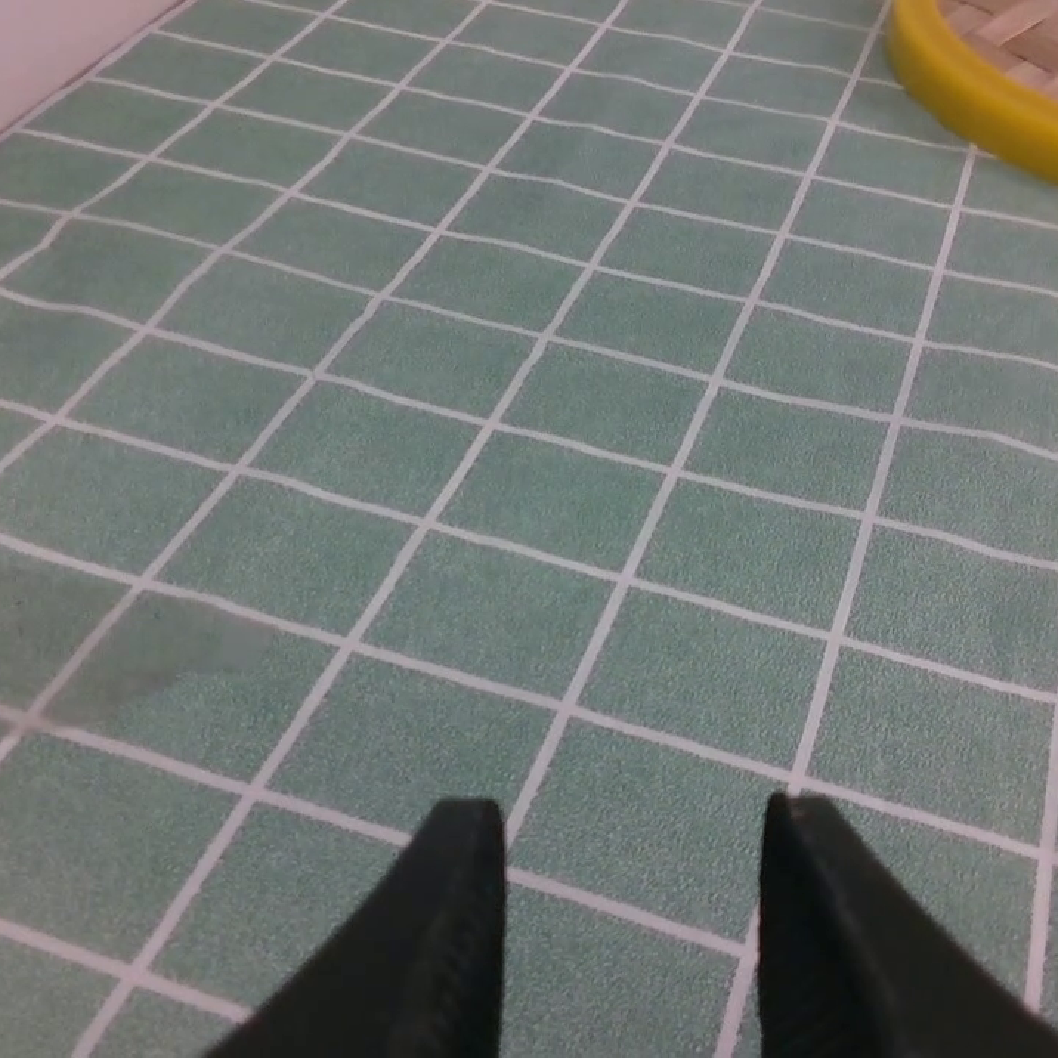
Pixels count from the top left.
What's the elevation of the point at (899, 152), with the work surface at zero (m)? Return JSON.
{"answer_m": 0.000}
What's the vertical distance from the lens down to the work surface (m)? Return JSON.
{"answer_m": 0.216}
